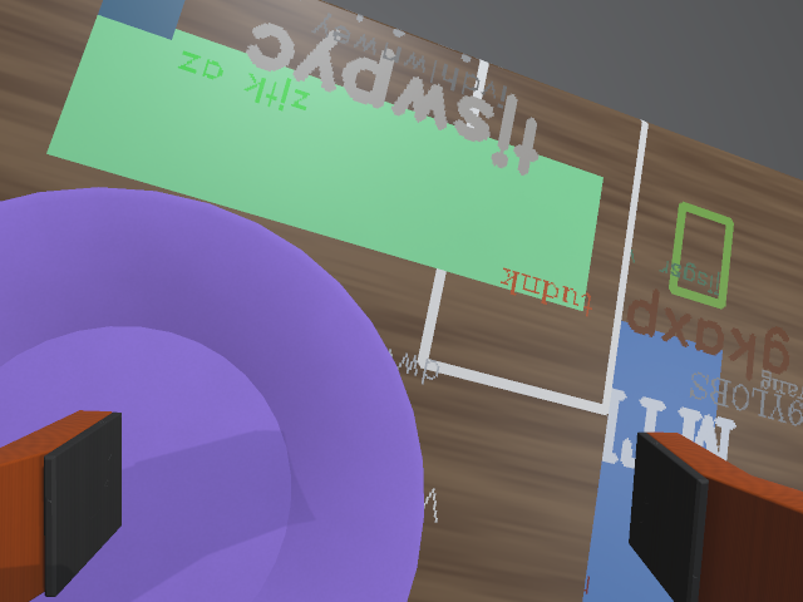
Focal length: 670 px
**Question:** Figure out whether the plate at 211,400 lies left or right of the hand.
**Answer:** The plate? left.

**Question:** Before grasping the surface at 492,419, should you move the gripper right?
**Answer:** Yep.

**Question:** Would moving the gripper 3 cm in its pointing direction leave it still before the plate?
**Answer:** Yep.

